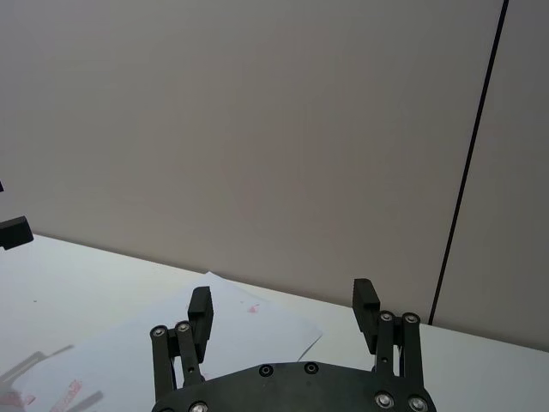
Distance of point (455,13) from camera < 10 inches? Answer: no
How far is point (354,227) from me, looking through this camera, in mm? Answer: 459 millimetres
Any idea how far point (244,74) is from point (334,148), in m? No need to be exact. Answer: 0.16 metres
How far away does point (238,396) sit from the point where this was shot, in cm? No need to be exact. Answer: 10 centimetres
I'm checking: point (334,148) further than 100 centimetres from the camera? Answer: no
